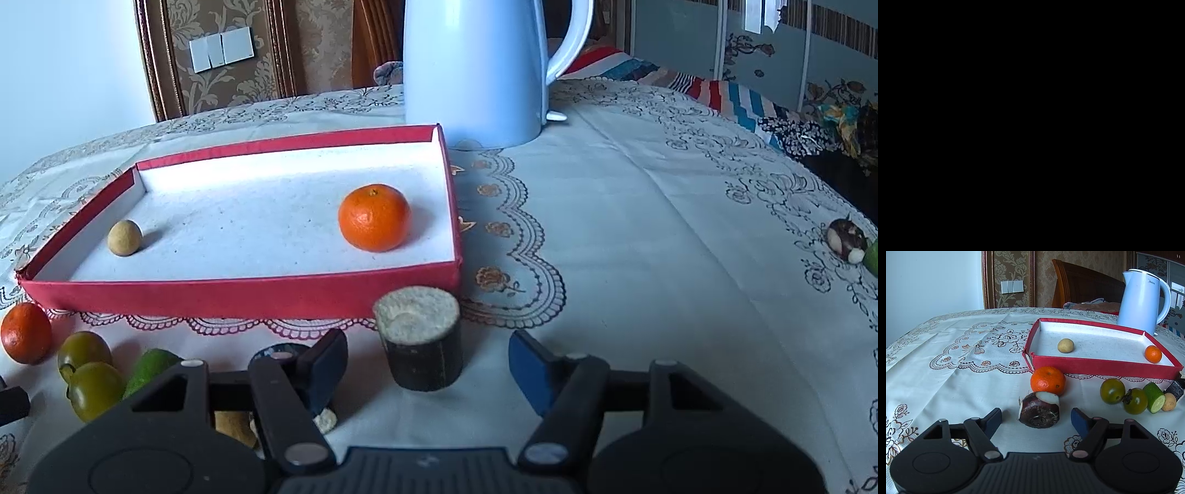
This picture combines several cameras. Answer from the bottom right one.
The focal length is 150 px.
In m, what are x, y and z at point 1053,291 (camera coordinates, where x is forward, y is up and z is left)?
(1.220, 0.739, -0.166)

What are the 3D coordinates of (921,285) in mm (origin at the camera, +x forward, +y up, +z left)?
(623, 560, 724)

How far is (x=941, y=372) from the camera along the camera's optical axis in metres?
0.235

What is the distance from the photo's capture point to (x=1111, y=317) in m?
0.585

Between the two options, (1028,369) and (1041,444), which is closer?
(1041,444)

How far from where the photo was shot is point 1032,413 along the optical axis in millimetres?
133

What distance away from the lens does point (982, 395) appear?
190 millimetres

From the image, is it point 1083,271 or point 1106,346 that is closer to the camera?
point 1106,346

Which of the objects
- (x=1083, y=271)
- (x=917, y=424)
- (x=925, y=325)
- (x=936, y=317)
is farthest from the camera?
(x=1083, y=271)

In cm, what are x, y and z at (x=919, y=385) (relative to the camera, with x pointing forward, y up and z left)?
(20.1, -2.1, 20.0)

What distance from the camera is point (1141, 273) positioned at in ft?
0.996

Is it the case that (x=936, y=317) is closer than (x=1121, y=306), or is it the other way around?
(x=1121, y=306)

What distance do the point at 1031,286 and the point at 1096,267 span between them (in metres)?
1.099

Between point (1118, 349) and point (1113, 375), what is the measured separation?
118mm

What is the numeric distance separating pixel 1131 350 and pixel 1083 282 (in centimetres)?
129.9

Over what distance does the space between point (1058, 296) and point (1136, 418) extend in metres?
1.253

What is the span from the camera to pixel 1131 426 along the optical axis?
0.079 m

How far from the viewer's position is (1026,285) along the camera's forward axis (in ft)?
3.222

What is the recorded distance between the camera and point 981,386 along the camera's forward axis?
0.674 ft

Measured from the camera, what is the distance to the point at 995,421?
0.407 ft

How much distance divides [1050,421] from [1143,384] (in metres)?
0.187

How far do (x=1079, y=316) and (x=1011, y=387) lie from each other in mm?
451

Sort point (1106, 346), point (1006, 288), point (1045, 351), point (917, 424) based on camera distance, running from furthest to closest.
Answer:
point (1006, 288), point (1106, 346), point (1045, 351), point (917, 424)
